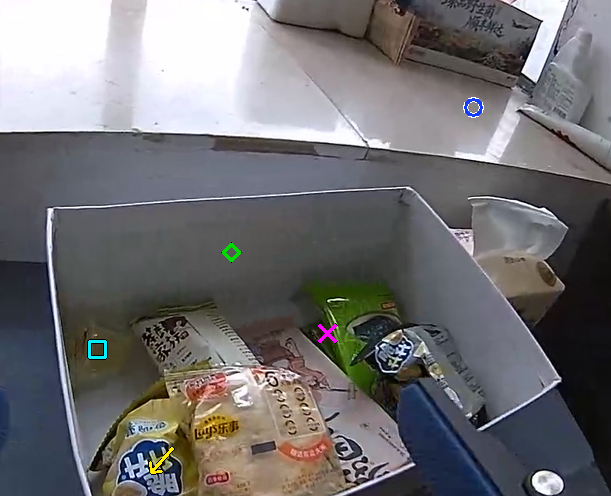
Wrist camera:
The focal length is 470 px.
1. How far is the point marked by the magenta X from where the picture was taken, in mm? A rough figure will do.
385
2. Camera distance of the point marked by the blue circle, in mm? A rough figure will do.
635
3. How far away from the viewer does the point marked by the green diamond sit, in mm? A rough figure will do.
349
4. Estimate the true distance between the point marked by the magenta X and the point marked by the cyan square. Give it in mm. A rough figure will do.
183
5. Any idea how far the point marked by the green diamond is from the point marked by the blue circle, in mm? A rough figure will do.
464
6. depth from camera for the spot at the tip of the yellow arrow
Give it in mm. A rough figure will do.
216
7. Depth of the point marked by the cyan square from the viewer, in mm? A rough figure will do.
308
